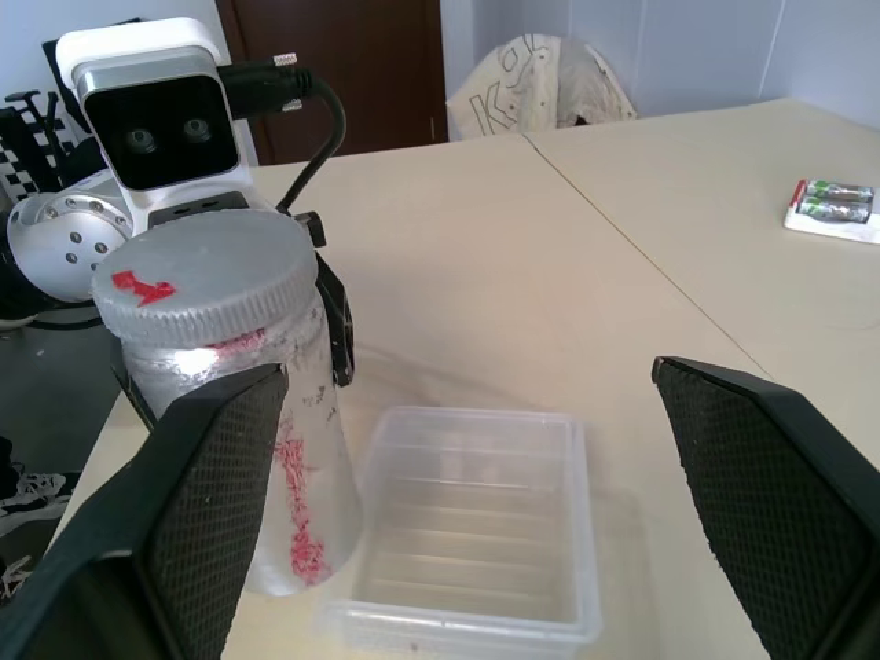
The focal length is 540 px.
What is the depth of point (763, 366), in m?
0.328
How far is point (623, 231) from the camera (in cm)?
48.3
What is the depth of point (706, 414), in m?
0.085
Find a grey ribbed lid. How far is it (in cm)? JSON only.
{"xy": [206, 278], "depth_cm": 12.0}
